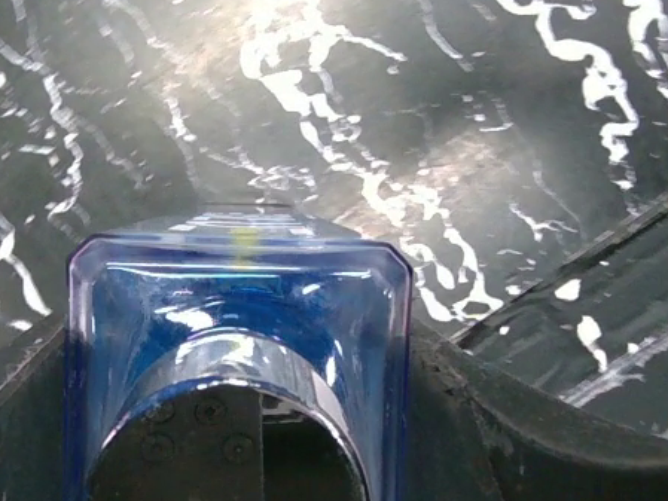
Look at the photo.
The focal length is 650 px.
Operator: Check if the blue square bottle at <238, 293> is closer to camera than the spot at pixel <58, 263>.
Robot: yes
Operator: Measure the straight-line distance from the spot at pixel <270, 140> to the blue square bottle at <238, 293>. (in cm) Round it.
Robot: 27
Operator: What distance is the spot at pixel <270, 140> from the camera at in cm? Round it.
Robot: 37
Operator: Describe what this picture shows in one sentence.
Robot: A see-through blue, square-edged object is seen up close in front of a shiny dark surface with white marble-like veins.
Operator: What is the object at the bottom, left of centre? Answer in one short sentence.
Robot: It is a clear blue, square-shaped object that looks like a bottle or container.
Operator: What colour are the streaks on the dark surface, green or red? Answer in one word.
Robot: White
